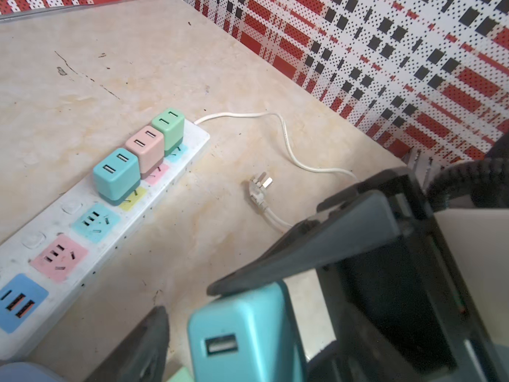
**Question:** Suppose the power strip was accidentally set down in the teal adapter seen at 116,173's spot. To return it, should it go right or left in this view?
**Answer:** Left

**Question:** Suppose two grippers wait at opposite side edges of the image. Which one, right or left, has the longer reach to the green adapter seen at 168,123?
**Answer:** Right

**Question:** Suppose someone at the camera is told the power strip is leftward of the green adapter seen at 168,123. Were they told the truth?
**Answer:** Yes

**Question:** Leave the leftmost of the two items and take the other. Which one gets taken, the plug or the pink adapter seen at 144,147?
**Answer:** The plug

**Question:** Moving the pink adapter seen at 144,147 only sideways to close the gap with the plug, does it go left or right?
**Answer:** Right

